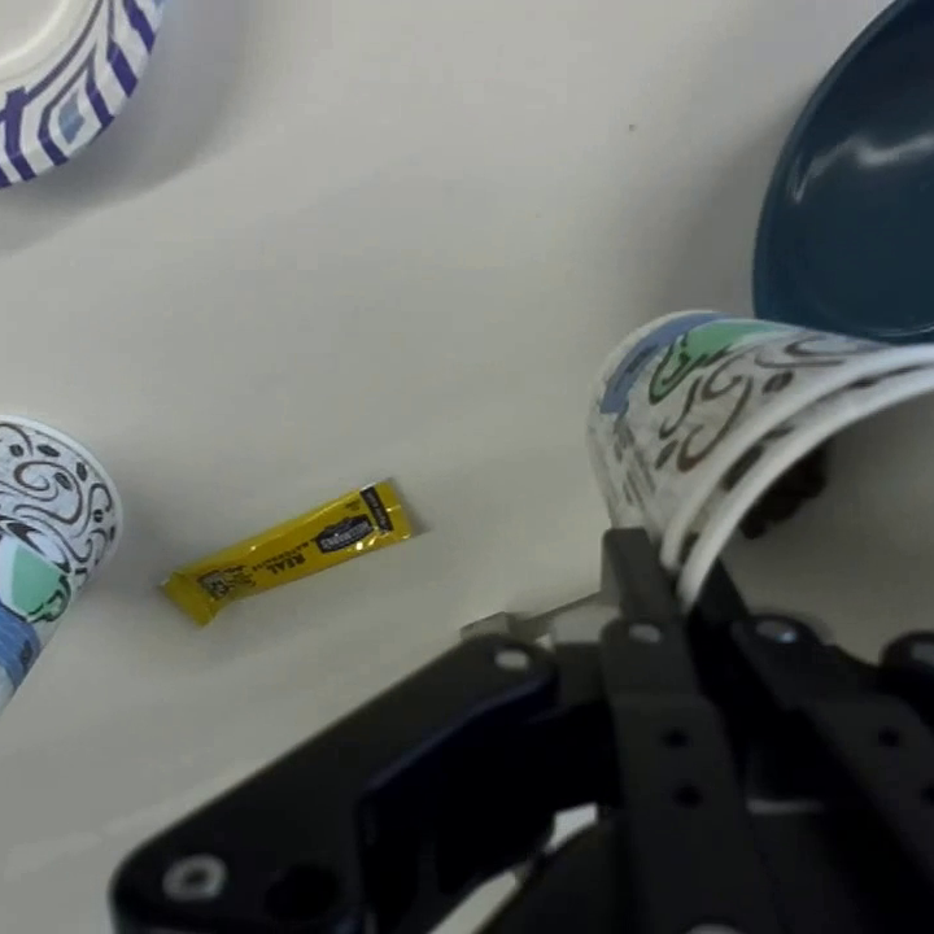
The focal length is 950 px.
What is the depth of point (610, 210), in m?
0.354
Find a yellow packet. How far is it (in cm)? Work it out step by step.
Location: (359, 523)
Edge pixels: (176, 602), (402, 506)
Size in pixels = √((402 − 176)² + (602 − 506)²) = 246 px
Physical size ≈ 10.9 cm
Depth = focal length × physical size / size in pixels = 950 × 10.9 / 246 = 42.1 cm
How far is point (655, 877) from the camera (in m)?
0.076
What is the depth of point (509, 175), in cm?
34.3
